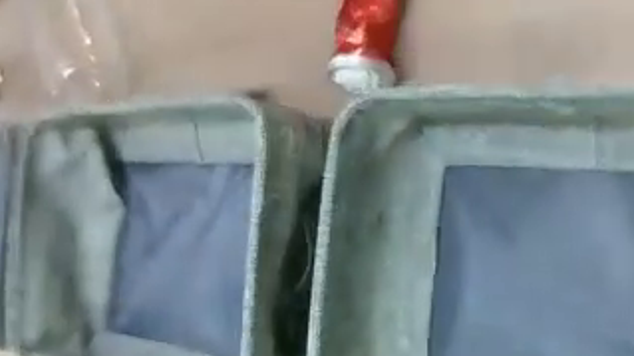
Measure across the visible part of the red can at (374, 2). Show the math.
Real size: about 4.3 cm
Opposite edges: (343, 1), (403, 4)
Apparent size = sqrt((403 - 343)^2 + (4 - 1)^2) = 60 px
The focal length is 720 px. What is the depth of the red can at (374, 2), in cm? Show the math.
Depth = focal length * real size / apparent size = 720 * 4.3 / 60 = 51.6 cm
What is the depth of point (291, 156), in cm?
46.3
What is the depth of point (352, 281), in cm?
46.0
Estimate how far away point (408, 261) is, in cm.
47.3
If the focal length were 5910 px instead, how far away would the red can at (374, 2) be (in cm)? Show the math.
Depth = focal length * real size / apparent size = 5910 * 4.3 / 60 = 423.6 cm
